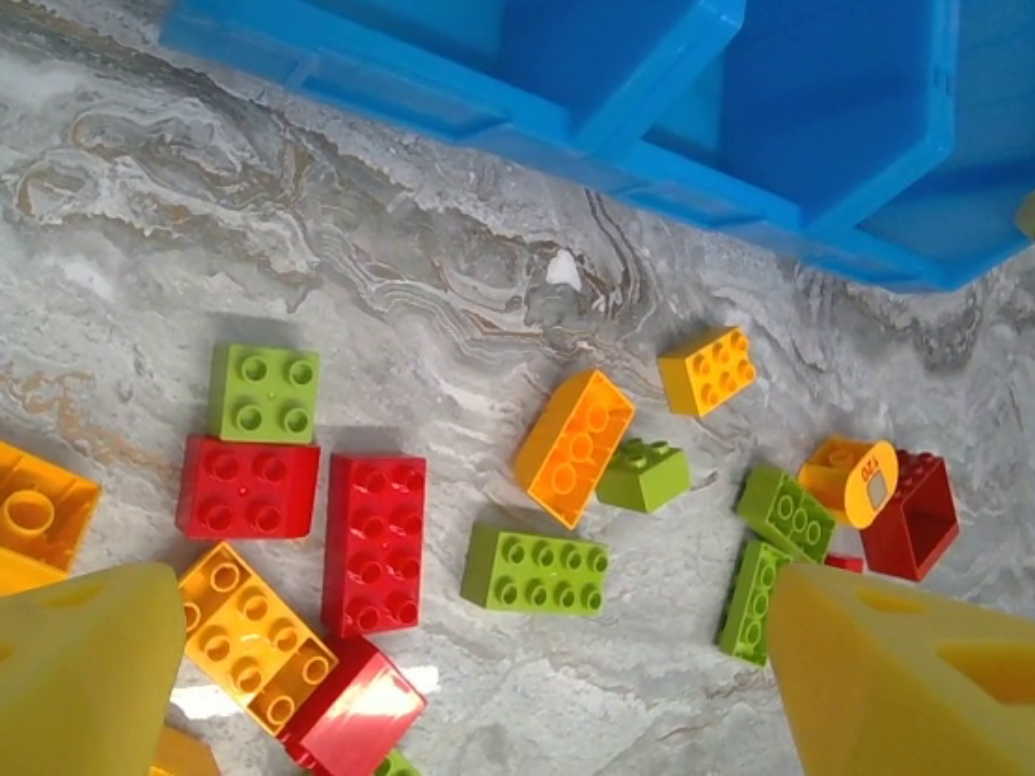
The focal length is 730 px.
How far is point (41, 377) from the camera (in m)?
0.225
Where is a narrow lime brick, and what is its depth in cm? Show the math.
Pixel: (515, 571)
Opposite edges: (529, 612), (541, 536)
Span in the image = sqrt((541 - 529)**2 + (612 - 536)**2) = 77 px
Actual span ~ 3.2 cm
Depth = focal length * actual span / span in the image = 730 * 3.2 / 77 = 30.3 cm
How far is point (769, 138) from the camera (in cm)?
37.7
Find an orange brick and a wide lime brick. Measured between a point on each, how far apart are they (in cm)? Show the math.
Orange brick: at (560, 463), depth ~ 31.3 cm
Wide lime brick: at (262, 385), depth ~ 24.4 cm
Gap in the image plane ~ 11.5 cm
Depth gap = 31.3 - 24.4 = 6.9 cm
Total distance = sqrt(gap in the image plane**2 + depth gap**2) = sqrt(11.5**2 + 6.9**2) = 13.4 cm
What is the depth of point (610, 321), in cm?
36.0
